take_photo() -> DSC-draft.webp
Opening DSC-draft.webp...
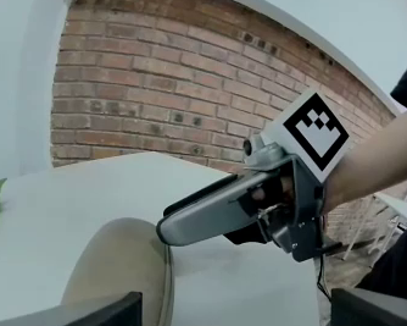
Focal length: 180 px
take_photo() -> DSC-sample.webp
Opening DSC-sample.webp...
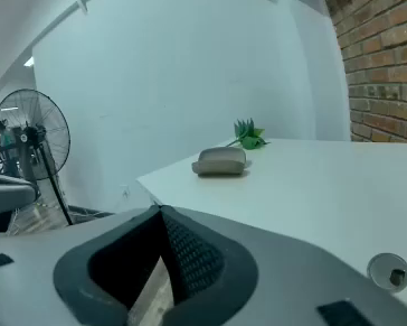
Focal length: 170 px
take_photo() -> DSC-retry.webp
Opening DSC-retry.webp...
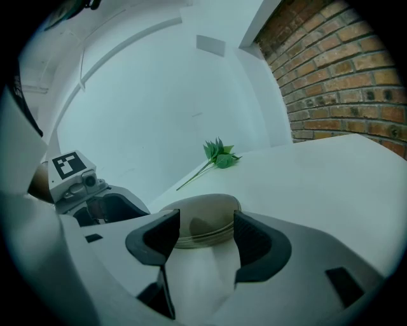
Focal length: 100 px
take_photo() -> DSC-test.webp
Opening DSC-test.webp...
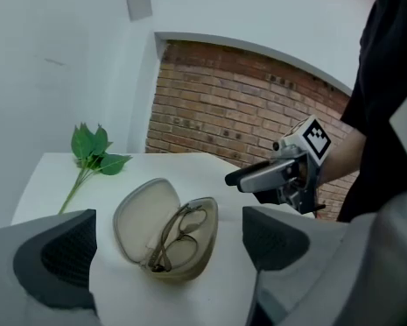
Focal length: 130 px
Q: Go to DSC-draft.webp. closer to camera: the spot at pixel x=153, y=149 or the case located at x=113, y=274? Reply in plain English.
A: The case located at x=113, y=274, I think.
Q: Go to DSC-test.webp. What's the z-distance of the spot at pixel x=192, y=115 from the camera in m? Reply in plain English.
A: That's 0.790 metres.
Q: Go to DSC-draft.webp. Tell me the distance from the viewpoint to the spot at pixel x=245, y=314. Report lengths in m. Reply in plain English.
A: It's roughly 0.135 metres from the lens.
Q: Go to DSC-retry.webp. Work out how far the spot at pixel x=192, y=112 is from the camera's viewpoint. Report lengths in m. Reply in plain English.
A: Maybe 0.625 metres.
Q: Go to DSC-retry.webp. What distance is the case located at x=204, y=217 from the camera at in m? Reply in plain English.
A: Maybe 0.128 metres.
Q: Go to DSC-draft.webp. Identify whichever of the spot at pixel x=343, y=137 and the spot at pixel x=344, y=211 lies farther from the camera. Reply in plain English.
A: It would be the spot at pixel x=344, y=211.
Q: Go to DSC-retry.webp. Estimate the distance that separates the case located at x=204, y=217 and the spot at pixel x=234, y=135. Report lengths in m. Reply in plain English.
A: 0.650 metres or so.
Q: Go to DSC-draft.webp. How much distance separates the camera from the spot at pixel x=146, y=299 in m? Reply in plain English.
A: 0.113 metres or so.
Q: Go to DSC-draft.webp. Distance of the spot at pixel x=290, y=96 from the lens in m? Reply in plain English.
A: About 0.873 metres.
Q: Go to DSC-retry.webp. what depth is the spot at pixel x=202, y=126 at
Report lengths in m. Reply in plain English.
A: It's 0.649 metres away.
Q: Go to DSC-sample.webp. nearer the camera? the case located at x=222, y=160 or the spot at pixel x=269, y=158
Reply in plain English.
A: Looks like the case located at x=222, y=160.
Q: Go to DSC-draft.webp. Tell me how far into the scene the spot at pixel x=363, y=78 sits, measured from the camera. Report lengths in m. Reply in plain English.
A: 0.845 metres, roughly.
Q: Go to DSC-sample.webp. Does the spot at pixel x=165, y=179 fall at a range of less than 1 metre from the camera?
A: Yes.
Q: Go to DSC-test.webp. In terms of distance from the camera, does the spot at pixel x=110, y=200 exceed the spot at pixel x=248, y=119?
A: No.
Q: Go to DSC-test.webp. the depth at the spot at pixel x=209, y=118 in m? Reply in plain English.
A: Its depth is about 0.795 metres.
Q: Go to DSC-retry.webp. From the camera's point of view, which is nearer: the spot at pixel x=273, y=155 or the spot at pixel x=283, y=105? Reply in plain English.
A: The spot at pixel x=273, y=155.
